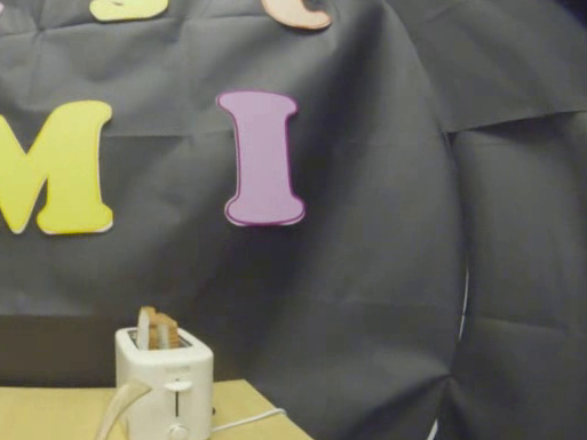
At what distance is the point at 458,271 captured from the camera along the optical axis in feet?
2.66

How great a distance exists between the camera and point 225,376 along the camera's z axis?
0.67 m

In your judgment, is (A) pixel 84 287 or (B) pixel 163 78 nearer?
(A) pixel 84 287

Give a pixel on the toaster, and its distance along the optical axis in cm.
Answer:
[166, 397], 40.3 cm

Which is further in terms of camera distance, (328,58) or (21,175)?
(328,58)

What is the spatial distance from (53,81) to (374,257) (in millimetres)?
771

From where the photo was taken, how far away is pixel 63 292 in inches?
22.95

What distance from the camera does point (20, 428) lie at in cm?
36.5

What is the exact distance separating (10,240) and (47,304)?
0.16 metres

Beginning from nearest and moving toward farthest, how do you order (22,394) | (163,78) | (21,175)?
(22,394), (21,175), (163,78)

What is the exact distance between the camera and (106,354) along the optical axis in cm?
59.1

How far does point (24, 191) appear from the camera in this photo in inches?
23.35

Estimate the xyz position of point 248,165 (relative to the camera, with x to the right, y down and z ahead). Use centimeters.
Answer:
(-7.9, -12.0, 72.8)

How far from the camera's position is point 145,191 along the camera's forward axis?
2.196 feet

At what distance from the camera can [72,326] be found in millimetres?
577

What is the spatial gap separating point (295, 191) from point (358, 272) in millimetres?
213

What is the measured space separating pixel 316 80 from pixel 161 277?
0.59 m

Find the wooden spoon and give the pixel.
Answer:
(103,437)

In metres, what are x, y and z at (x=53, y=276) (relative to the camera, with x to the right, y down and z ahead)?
(-0.433, 0.101, 0.582)
